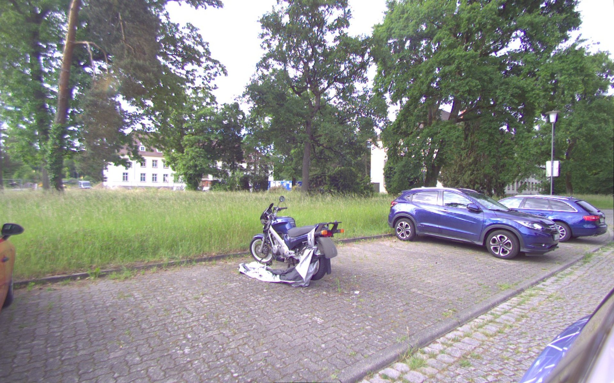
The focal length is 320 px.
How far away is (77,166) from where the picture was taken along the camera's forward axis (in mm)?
16783

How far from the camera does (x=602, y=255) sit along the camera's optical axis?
319 inches

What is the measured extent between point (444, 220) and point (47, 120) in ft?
80.2

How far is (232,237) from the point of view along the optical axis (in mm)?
7137

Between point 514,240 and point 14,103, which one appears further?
point 14,103

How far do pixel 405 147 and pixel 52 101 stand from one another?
32048 mm

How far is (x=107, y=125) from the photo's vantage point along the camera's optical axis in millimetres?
18299

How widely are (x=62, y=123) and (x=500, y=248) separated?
23.5 meters

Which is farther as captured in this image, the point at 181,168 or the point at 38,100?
the point at 181,168

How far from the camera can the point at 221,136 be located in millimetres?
53301

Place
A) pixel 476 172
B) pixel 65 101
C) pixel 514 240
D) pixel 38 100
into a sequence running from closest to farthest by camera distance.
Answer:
pixel 514 240 < pixel 65 101 < pixel 38 100 < pixel 476 172

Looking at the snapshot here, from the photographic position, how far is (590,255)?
313 inches

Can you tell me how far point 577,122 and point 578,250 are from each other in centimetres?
5080

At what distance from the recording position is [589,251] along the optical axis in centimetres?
807

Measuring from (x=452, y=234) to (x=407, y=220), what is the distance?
1.37 m

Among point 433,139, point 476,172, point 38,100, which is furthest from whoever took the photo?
point 476,172

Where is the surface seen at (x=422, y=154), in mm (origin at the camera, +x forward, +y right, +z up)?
(26329, 9941, 2666)

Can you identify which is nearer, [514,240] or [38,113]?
[514,240]

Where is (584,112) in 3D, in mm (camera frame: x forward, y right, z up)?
(46365, 41163, 10658)

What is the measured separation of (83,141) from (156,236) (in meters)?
14.5

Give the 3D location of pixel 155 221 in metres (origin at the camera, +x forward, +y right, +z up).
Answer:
(6.91, -3.20, -0.70)

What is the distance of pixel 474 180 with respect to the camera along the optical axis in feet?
141

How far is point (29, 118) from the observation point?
22.1 meters
